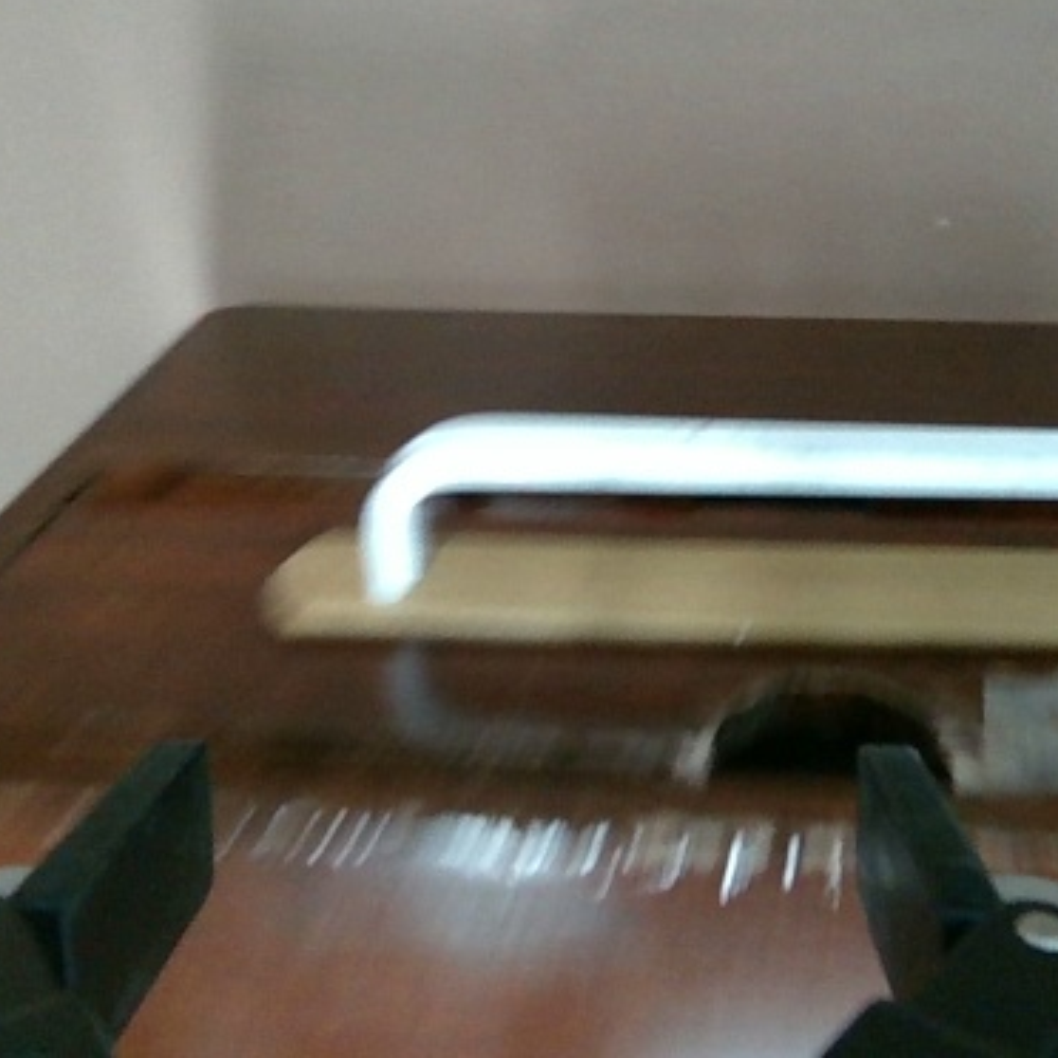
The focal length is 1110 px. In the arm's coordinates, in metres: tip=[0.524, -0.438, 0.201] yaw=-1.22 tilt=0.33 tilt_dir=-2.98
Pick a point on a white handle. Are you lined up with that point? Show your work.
White handle: at (484, 453)
Where the gripper would land: (535, 793)
Gap right in the image ≈ -0.014 m
Gap up in the image ≈ 0.033 m
Image right, in the arm's axes = (cos(yaw), sin(yaw)) = (cos(-1.22), sin(-1.22)) = (0.344, -0.939)
Image up, in the arm's axes = (-sin(yaw), cos(yaw)) = (0.939, 0.344)
Move = gap right × image right + gap up × image up = -0.014 × (0.344, -0.939) + 0.033 × (0.939, 0.344) = (0.026, 0.024) m
Goal = tip + move = (0.524, -0.438) + (0.026, 0.024) = (0.550, -0.414) m
Length of the move = √(0.026² + 0.024²) = 0.035 m
Lined up (within 0.02 m)? 0.035 ≥ 0.02, so no
